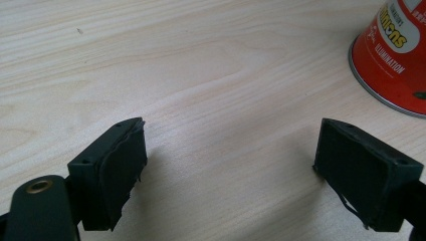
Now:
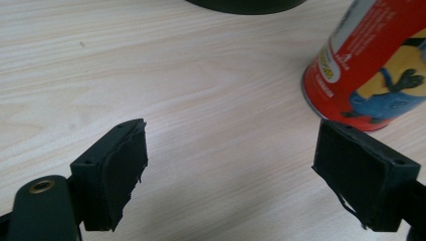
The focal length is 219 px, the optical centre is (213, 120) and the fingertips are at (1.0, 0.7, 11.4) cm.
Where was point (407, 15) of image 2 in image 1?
out of view
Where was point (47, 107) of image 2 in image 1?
[41, 107]
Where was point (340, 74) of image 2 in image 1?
[419, 39]
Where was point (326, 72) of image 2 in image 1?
[393, 40]
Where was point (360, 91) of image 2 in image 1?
out of view
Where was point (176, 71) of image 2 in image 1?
[192, 55]
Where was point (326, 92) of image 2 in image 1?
[392, 67]
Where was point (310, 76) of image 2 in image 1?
[365, 49]
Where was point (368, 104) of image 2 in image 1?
out of view
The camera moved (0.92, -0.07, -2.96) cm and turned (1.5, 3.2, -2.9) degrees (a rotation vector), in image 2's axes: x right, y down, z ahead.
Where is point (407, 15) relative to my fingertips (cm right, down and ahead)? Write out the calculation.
In image 1: out of view, so can't triangulate
Depth ≈ 9.1 cm
Right of the camera = (x - centre x) × depth / focal length = (407 - 213) × 9.1 / 219 = 8.1 cm
Down from the camera = (y - centre y) × depth / focal length = (15 - 120) × 9.1 / 219 = -4.4 cm
From the fingertips = (right, down, depth) - fingertips = (8.1, -4.4, 9.1) - (1.0, 0.7, 11.4) = (7.1, -5.1, -2.3) cm
Between the fingers? no
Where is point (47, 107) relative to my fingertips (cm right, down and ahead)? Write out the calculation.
In image 1: (41, 107)
Lens distortion: small
With the camera's turn undone = (41, 107) rotated by (-1.5, -3.2, 2.9) degrees = (21, 103)
Parallax in x = 21 - 47 = -26 px
Pixels from centre = 21 - 213 = -192 px
Depth = (focal length × move right - pixels from centre × move ahead) / parallax = (219 × 0.92 - (-192) × (-2.96)) / (-26) = (201.48 - 568.32) / (-26) = -366.84 / (-26) = 14.1 cm
Right of the camera = (x - centre x) × depth / focal length = (47 - 213) × 14.1 / 219 = -10.7 cm
Down from the camera = (y - centre y) × depth / focal length = (107 - 120) × 14.1 / 219 = -0.8 cm
From the fingertips = (right, down, depth) - fingertips = (-10.7, -0.8, 14.1) - (1.0, 0.7, 11.4) = (-11.7, -1.5, 2.7) cm
Between the fingers? no
